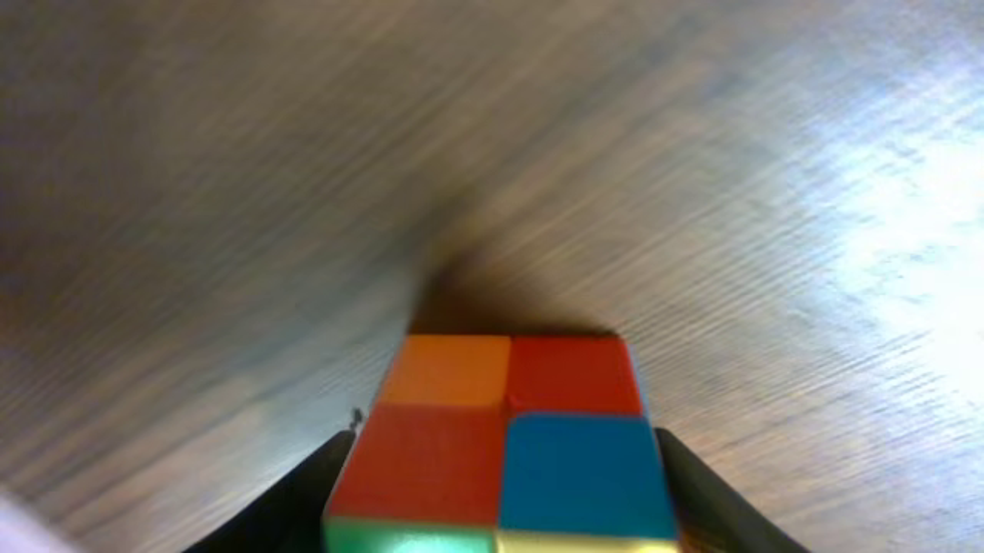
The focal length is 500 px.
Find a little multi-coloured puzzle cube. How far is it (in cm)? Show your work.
Pixel: (503, 463)
Opposite edges: (357, 443), (655, 443)
Size in the image = 655 - 357 = 298 px
Real size: about 4.7 cm
Distance from the camera = focal length * real size / size in the image = 500 * 4.7 / 298 = 7.9 cm
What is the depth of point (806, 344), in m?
0.106
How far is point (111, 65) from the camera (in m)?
0.097
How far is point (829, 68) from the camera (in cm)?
8.4
